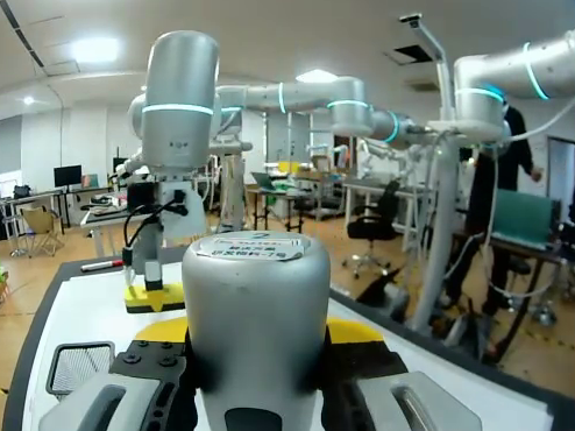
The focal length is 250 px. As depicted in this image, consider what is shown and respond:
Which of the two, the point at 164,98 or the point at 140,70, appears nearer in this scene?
the point at 164,98

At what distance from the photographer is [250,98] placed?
0.76 metres

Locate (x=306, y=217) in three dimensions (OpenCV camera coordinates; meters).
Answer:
(0.353, 0.033, 4.523)

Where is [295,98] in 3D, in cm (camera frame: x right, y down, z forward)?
(3.0, -36.6, 71.4)

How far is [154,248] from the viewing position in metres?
0.29

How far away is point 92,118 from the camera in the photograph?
11.392 ft

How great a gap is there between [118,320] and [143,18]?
2786mm

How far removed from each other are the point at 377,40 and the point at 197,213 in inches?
126.86

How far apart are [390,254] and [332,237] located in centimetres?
96.2

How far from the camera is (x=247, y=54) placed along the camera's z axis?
2943 millimetres

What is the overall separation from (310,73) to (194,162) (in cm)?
417.2

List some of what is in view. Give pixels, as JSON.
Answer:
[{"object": "probe", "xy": [255, 329]}]

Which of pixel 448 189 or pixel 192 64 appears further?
pixel 448 189

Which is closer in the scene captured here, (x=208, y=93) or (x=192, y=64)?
(x=192, y=64)

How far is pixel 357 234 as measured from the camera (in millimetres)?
2257

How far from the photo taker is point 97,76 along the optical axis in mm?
2428

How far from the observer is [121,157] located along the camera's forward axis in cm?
376.3

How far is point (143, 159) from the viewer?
0.28 m
